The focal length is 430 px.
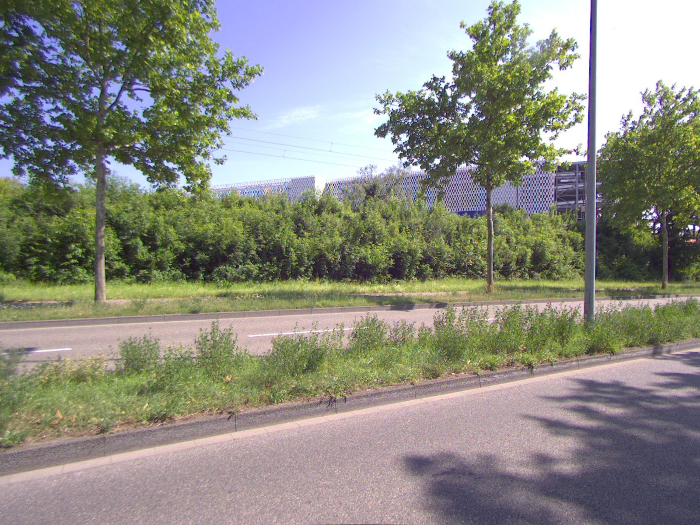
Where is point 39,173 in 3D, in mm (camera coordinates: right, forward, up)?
(-10010, 14283, 2753)

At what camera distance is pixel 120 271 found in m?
22.5

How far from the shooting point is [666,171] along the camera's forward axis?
27672 millimetres

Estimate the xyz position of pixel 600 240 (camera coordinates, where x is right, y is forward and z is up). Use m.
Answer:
(27.74, 46.67, 2.34)

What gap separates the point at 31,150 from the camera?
1328cm

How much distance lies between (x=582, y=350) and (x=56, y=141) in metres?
15.4

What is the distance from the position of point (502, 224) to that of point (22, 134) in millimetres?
34572

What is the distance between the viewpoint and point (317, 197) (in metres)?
34.0

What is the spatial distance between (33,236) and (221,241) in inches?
337

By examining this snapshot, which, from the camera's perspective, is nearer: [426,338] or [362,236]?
[426,338]

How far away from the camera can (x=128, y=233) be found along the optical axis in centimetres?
2391

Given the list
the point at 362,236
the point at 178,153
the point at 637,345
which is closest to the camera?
the point at 637,345

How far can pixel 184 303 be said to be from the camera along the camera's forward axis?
11.8 m

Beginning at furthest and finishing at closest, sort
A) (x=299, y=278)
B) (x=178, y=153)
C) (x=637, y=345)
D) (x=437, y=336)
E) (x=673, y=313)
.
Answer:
1. (x=299, y=278)
2. (x=178, y=153)
3. (x=673, y=313)
4. (x=637, y=345)
5. (x=437, y=336)

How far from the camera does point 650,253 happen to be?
50.6 m

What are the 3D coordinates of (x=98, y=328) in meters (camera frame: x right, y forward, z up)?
(-5.19, 9.07, -1.31)

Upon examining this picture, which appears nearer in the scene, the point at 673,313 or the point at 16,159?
the point at 673,313

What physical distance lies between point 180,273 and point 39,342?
16.2m

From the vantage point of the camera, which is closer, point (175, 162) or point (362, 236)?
point (175, 162)

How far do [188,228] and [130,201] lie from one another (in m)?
4.61

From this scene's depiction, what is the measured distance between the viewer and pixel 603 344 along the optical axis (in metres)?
6.85

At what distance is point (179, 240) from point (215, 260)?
7.01 ft

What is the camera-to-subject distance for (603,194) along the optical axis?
26.3m
